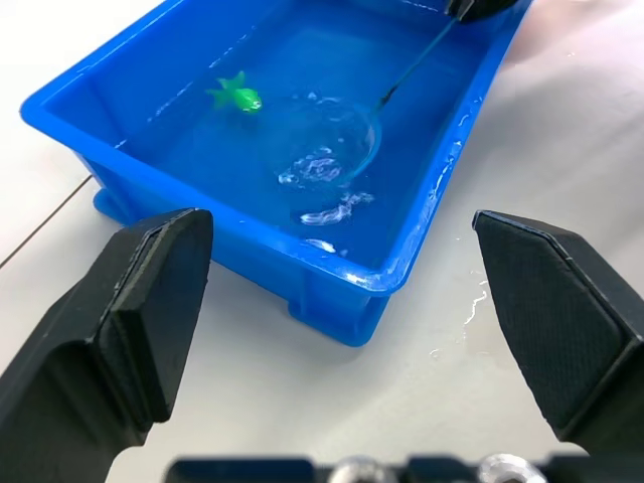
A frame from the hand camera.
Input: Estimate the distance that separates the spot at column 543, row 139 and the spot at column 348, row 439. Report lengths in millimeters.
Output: 274
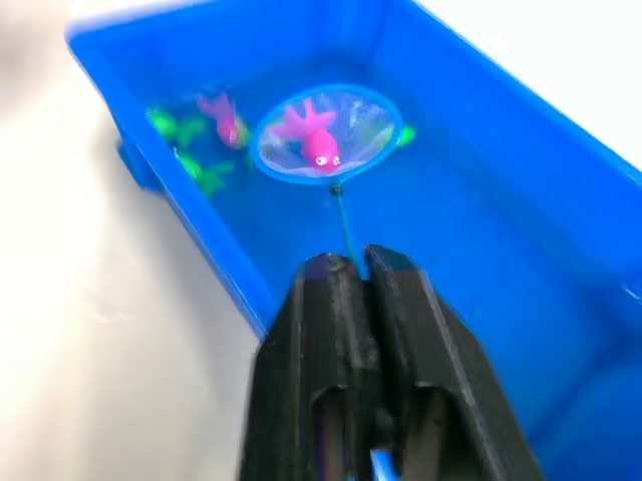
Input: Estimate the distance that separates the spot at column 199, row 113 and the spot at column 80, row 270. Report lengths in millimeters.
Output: 120
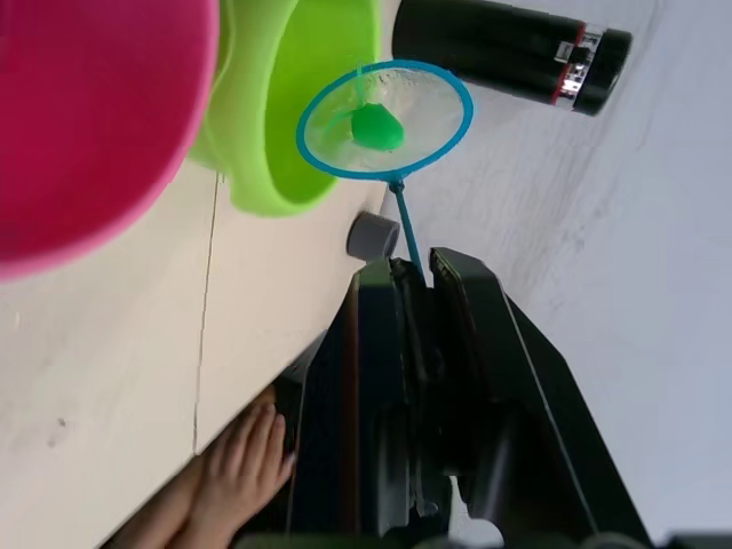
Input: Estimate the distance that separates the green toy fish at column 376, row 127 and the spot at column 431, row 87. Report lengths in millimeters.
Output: 31
